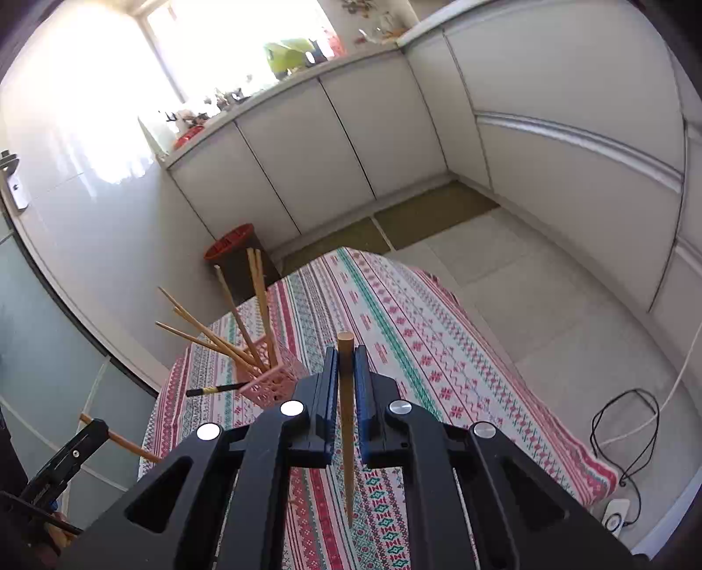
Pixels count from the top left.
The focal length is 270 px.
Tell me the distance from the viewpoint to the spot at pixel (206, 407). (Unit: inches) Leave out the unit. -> 17.1
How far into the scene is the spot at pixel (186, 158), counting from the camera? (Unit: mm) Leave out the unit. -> 967
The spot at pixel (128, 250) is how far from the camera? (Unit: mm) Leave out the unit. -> 648
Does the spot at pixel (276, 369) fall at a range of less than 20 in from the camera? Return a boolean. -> True
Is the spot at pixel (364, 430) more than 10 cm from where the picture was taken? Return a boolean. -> False
